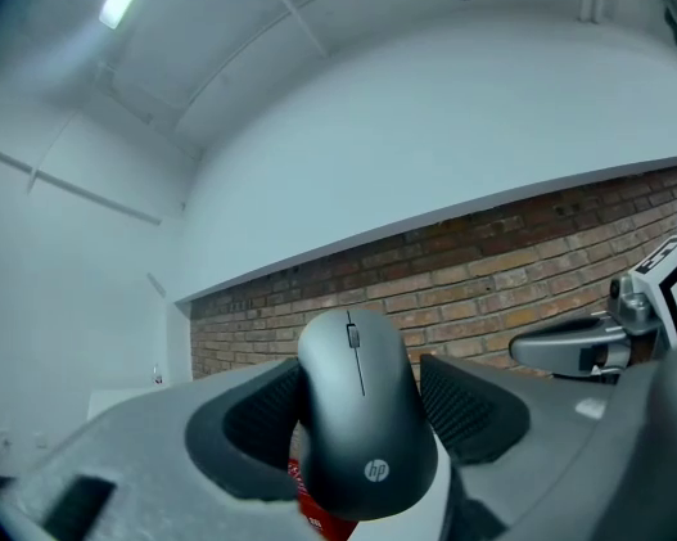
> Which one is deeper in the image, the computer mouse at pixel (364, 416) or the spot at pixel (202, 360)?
The spot at pixel (202, 360).
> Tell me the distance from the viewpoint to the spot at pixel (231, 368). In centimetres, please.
100.3 centimetres.
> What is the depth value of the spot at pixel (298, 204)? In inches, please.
30.3 inches.
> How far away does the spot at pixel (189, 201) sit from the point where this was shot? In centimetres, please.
158.5 centimetres.
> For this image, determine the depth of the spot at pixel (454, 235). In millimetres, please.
579 millimetres.
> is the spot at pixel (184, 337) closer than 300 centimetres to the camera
Yes.
